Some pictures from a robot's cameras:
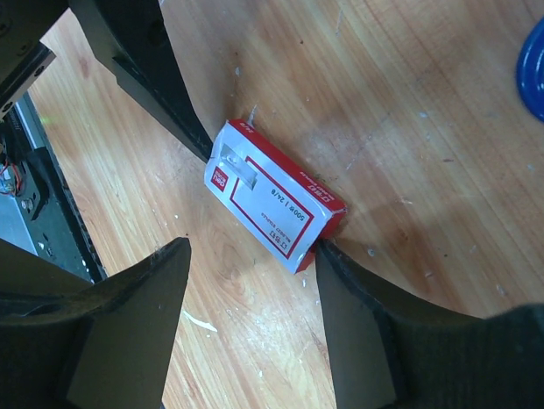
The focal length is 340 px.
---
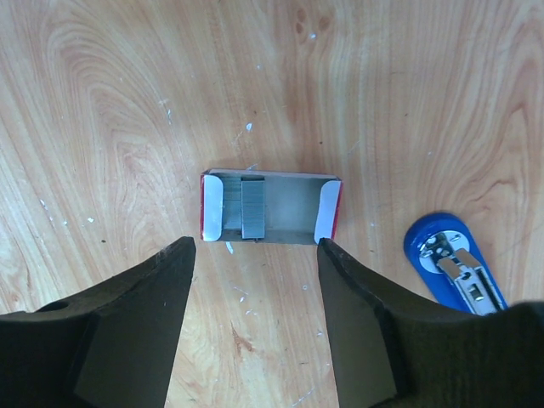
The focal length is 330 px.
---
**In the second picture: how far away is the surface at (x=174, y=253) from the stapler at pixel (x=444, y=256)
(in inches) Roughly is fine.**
about 6 inches

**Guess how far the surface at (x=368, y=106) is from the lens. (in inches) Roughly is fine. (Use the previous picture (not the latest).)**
about 5 inches

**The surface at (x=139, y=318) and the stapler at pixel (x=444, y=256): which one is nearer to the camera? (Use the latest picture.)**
the surface at (x=139, y=318)

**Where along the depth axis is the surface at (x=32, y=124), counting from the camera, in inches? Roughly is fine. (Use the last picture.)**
about 6 inches

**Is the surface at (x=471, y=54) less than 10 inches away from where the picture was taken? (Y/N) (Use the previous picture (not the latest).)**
Y

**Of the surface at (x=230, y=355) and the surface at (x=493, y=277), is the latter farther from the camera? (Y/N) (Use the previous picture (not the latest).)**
N

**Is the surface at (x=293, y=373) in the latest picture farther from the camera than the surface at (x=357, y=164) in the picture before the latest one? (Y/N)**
Y

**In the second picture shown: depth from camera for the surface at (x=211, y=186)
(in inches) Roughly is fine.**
about 7 inches

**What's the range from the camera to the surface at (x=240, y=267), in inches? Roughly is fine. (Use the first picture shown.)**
about 8 inches

